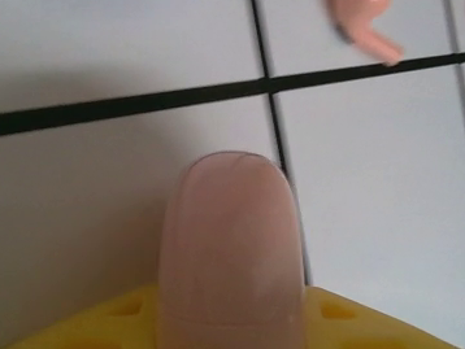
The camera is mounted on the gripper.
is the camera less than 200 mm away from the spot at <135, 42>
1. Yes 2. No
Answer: 1.
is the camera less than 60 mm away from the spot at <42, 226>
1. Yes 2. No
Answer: 2.
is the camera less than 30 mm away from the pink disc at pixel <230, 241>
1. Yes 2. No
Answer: 2.
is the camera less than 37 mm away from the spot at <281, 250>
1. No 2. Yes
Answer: 1.
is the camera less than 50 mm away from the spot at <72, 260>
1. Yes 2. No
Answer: 2.
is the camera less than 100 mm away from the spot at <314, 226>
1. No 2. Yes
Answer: 1.
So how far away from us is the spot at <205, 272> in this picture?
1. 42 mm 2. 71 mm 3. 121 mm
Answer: 2.
